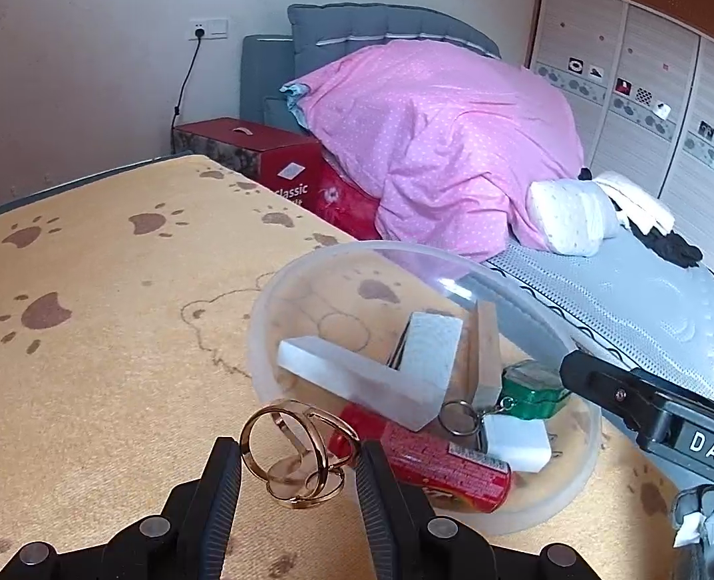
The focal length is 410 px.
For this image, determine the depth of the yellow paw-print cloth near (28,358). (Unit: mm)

194mm.

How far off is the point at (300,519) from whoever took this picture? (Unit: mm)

165mm.

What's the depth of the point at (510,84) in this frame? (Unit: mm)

1405mm.

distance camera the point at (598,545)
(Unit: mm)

176mm.

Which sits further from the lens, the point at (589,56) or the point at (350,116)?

The point at (589,56).

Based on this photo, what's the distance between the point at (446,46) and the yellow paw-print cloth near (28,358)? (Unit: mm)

1745mm.

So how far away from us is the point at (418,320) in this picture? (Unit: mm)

214mm.

